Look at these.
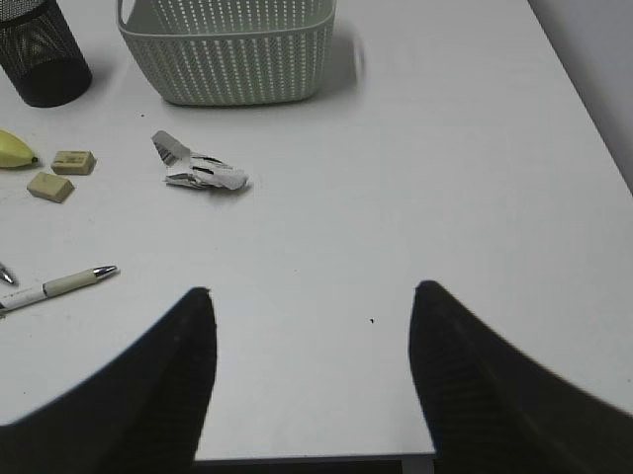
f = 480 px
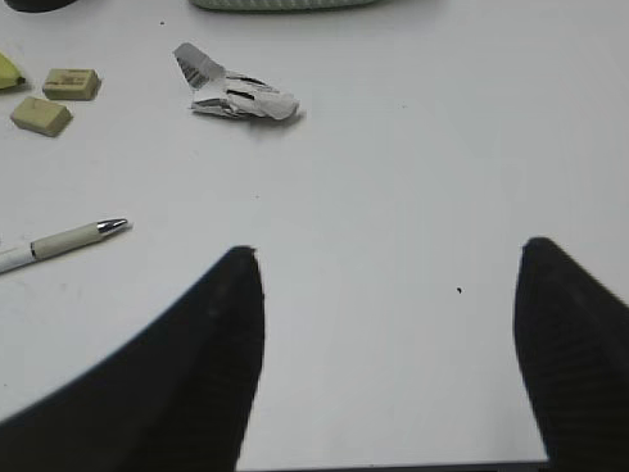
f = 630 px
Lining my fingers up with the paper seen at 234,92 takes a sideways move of ten centimetres to the left.
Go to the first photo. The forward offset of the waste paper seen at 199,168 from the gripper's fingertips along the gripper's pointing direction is thirty-two centimetres.
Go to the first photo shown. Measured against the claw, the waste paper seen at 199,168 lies left.
